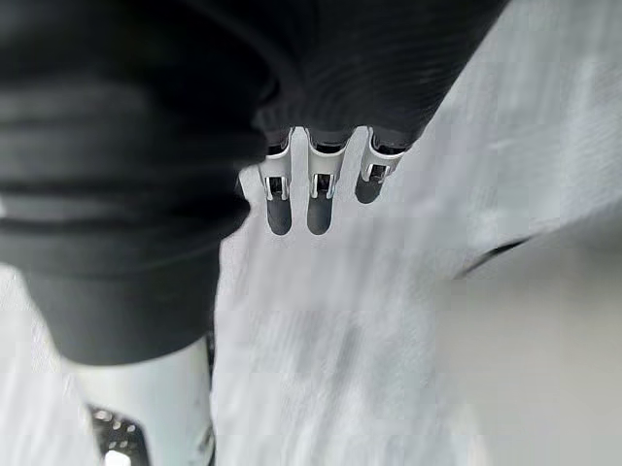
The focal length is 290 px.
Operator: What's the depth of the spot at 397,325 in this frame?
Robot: 21.2 inches
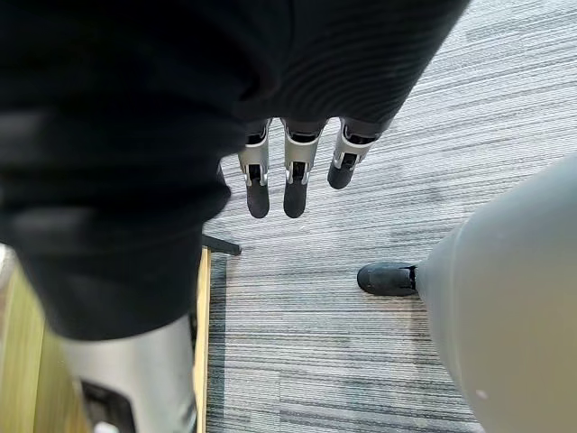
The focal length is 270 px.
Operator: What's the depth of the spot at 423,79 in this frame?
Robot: 23.1 inches
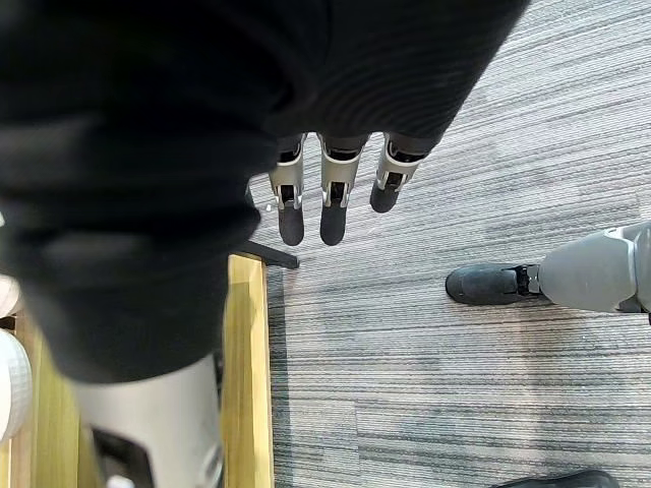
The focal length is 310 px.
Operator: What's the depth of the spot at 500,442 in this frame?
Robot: 18.2 inches
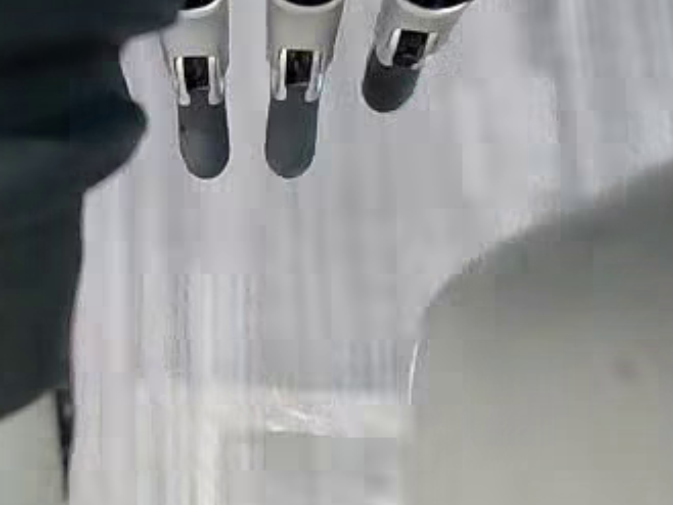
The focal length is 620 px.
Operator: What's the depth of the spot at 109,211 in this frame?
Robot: 27.0 inches
